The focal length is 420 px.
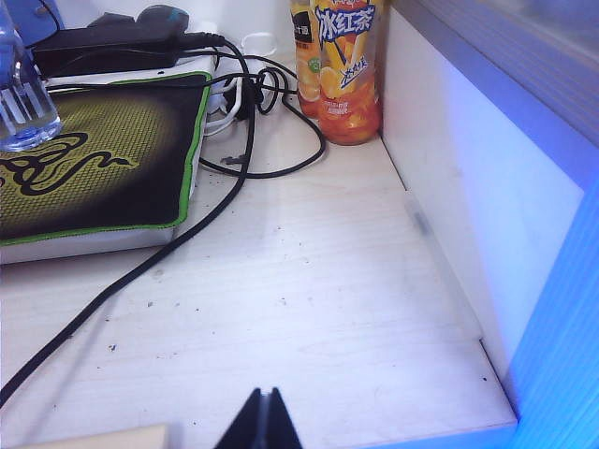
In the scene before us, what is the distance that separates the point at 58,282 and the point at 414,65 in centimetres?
31.7

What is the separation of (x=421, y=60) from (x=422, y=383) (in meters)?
0.221

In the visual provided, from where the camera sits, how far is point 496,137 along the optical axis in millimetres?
217

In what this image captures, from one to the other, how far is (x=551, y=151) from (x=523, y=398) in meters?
0.125

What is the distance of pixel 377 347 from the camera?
259 millimetres

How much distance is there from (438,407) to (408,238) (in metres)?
0.135

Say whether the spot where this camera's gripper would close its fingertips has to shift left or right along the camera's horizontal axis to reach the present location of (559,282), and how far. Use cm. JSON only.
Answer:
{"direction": "right", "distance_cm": 11.3}

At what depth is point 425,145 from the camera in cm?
32.4

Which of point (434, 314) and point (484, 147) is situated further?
point (434, 314)

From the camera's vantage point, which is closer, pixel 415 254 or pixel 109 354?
pixel 109 354

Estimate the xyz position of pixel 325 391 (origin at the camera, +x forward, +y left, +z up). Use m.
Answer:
(0.241, -0.011, -0.095)

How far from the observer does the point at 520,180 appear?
198 mm

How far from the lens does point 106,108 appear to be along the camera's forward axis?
1.320 feet

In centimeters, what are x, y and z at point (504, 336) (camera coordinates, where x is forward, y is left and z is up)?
(23.0, -10.8, -6.1)

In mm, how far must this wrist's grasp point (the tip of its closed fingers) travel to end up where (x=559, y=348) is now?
145

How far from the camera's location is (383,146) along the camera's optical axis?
1.438 ft

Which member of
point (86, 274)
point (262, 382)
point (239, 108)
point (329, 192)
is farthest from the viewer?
point (239, 108)

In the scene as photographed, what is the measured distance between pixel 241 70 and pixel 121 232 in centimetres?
28.3

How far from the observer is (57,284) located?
0.321 metres

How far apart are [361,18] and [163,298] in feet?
0.923

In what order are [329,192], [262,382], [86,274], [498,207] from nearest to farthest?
1. [498,207]
2. [262,382]
3. [86,274]
4. [329,192]

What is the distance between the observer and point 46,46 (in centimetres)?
47.3

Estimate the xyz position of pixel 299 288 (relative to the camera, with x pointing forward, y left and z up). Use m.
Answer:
(0.300, 0.004, -0.046)

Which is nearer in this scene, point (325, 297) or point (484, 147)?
point (484, 147)

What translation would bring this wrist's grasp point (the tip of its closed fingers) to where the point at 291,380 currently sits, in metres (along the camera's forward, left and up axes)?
(0.152, -0.001, -0.054)

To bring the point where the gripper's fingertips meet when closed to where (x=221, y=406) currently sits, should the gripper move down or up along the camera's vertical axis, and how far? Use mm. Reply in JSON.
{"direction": "down", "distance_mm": 65}

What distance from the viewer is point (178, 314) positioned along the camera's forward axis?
290 millimetres
